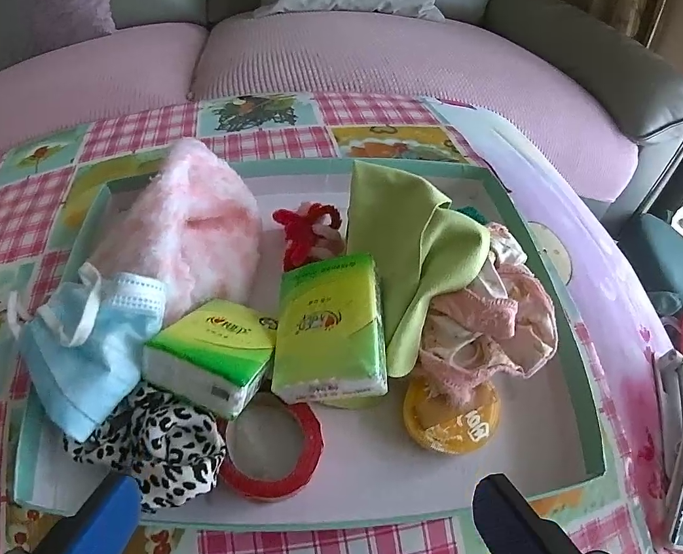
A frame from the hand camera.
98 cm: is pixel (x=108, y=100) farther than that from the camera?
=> No.
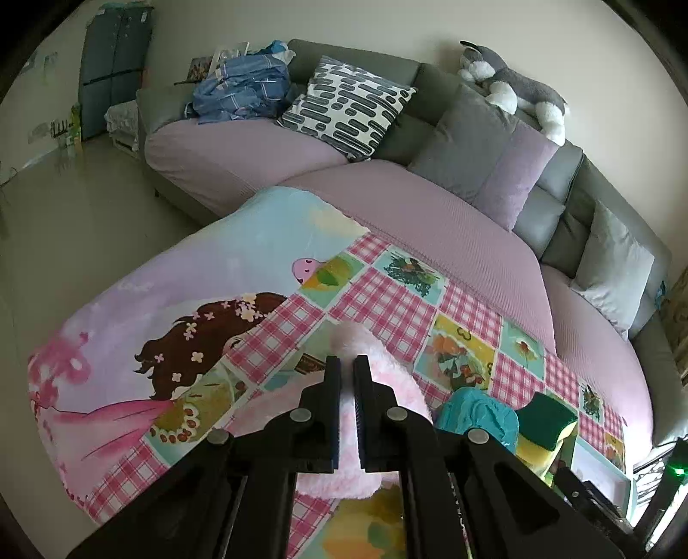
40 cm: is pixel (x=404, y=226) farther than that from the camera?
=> Yes.
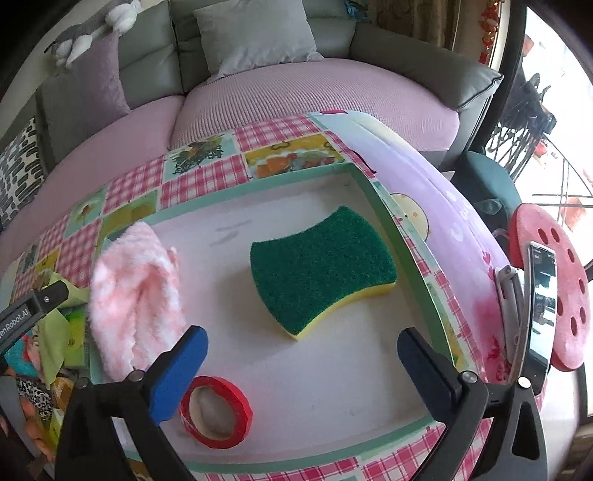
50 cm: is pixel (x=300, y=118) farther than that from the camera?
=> No.
